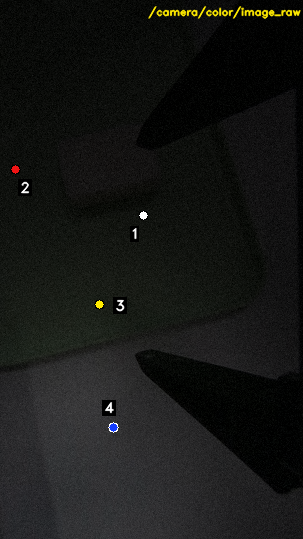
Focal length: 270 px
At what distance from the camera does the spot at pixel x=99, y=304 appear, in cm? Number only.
24.5

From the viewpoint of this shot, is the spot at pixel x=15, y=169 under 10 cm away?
no

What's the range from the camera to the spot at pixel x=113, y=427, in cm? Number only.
23.2

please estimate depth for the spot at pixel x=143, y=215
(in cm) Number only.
25.7

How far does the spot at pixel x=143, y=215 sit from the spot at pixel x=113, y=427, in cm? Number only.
19.0

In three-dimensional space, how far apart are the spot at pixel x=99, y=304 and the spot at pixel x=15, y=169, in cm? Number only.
15.8

